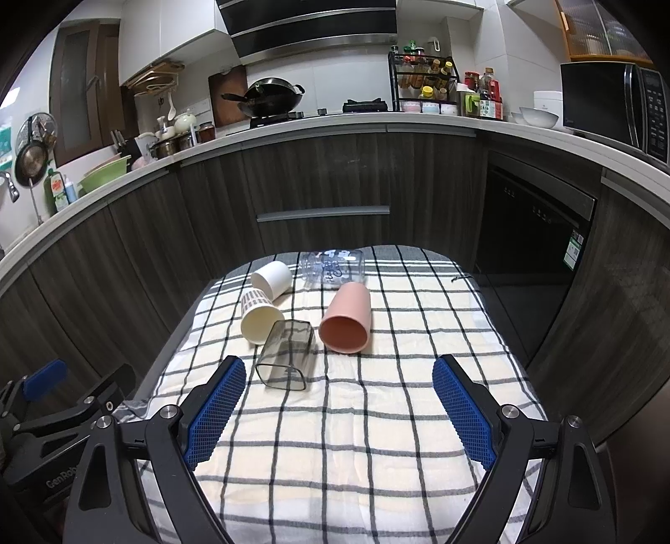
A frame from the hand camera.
true length of the smoky grey square cup @ (286,356) = 11 centimetres
3D dist the smoky grey square cup @ (286,356) to the plain white cup @ (273,279) = 20 centimetres
camera-to-desk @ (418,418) distance = 29 centimetres
more distant of the plain white cup @ (273,279) / the smoky grey square cup @ (286,356) = the plain white cup
